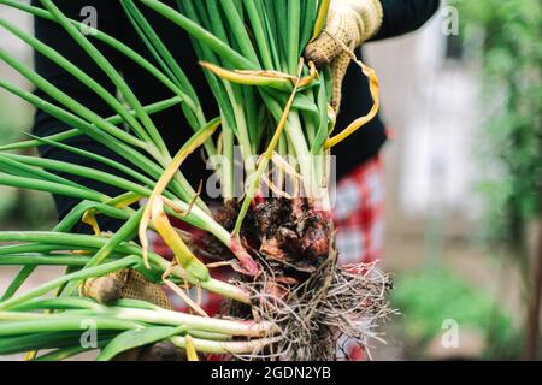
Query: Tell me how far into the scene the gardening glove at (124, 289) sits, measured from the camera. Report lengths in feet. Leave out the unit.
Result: 4.8
